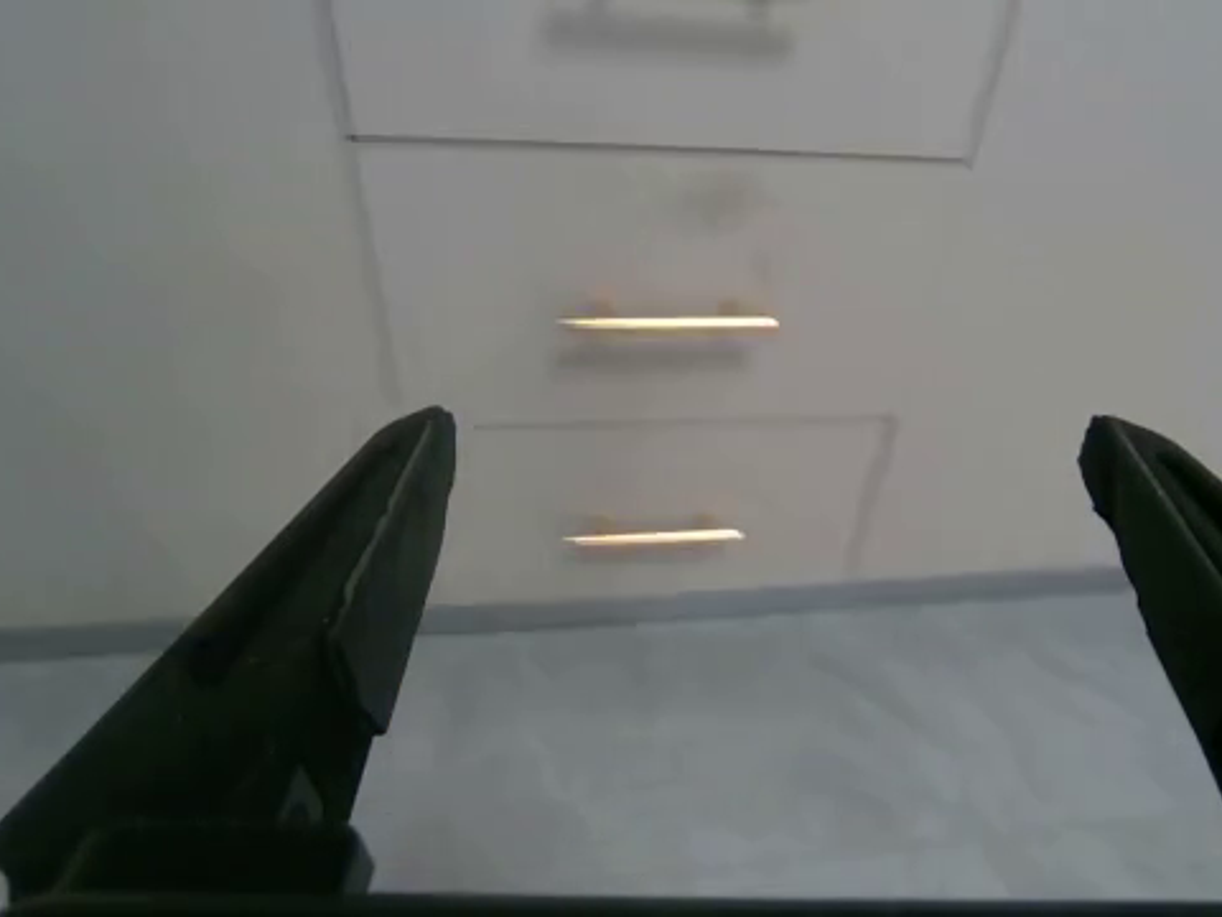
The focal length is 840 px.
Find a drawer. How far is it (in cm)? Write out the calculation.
Position in the image: (851, 77)
Edges: (344, 78), (986, 78)
Span in the image = 986 - 344 = 642 px
Actual span ~ 41.0 cm
Distance from the camera = focal length * actual span / span in the image = 840 * 41.0 / 642 = 53.6 cm
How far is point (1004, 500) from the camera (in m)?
0.88
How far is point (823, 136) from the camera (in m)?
0.57
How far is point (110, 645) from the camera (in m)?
0.80
